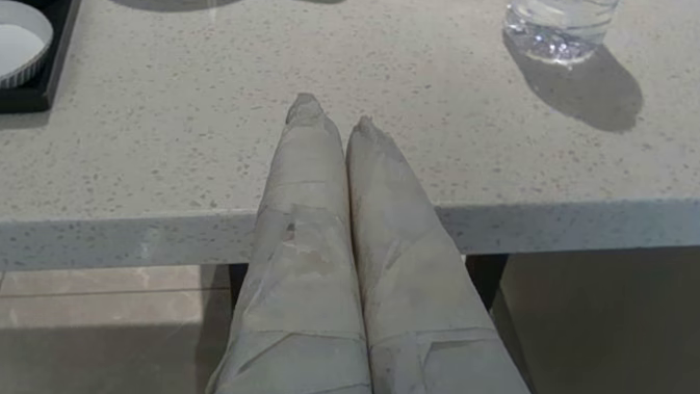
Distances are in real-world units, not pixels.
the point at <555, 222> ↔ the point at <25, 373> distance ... 112.3 centimetres
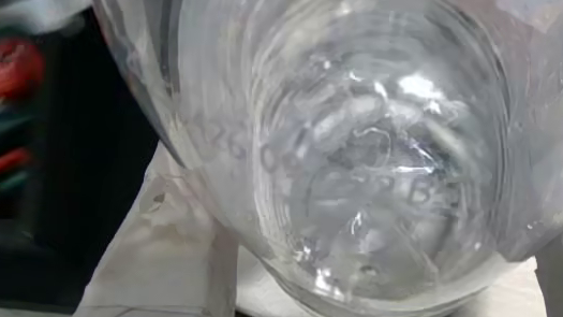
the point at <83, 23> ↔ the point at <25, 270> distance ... 11.5 centimetres
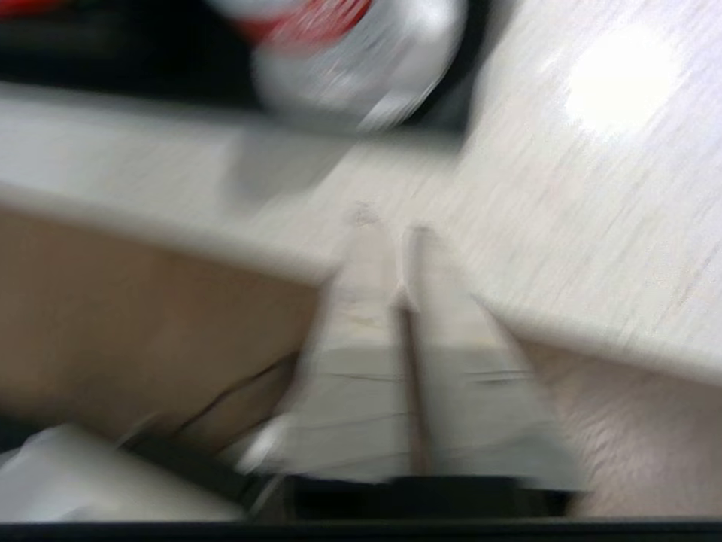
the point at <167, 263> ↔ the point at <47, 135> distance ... 79.2 centimetres
